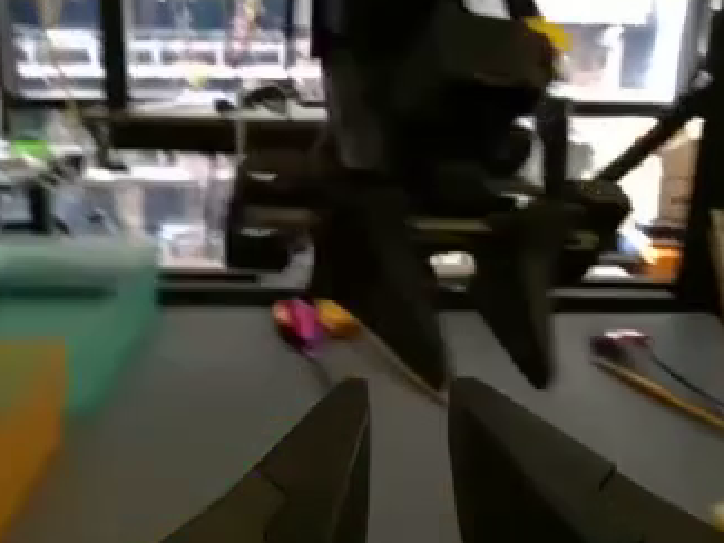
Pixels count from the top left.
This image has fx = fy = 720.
Along the camera's viewing axis, pixel [707, 205] is 71.5 cm out.
The distance between the lens and pixel [453, 519] is 40.8 cm.
The z-distance from the camera to pixel [377, 76] is 33.3 cm.
Pixel [43, 72] sits 310.5 cm from the camera.
